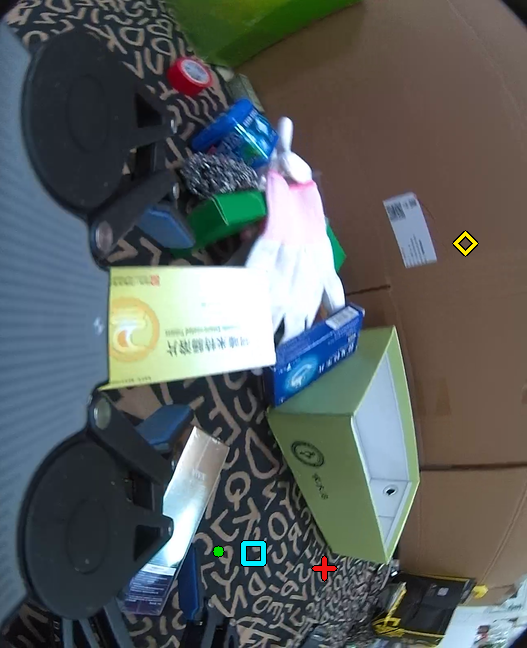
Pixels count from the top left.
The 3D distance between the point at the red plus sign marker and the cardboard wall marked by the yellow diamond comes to 464 millimetres.
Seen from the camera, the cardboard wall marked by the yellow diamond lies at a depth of 271 millimetres.
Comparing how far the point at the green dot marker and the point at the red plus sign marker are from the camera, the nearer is the point at the green dot marker.
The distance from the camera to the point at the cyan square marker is 233 millimetres.
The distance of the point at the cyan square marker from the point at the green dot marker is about 50 millimetres.
